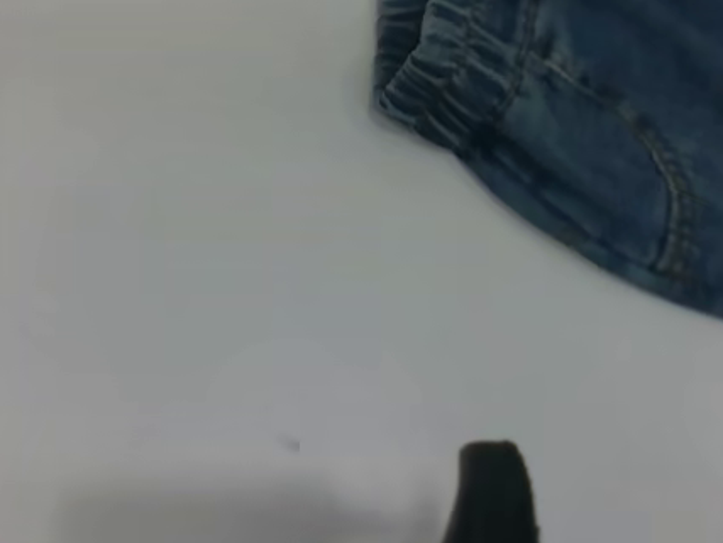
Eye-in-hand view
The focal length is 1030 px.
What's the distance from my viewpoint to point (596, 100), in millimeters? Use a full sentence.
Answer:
The z-distance from the camera to point (596, 100) is 401 millimeters.
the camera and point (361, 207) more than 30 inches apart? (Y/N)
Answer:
N.
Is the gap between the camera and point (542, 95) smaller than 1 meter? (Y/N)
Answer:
Y.
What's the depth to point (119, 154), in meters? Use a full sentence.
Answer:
Along the camera's viewing axis, point (119, 154) is 0.392 meters out.
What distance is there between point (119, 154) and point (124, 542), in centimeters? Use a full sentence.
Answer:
distance from point (119, 154) to point (124, 542) is roughly 14.1 centimeters
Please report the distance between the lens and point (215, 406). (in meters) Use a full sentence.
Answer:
In this image, the depth of point (215, 406) is roughly 0.366 meters.
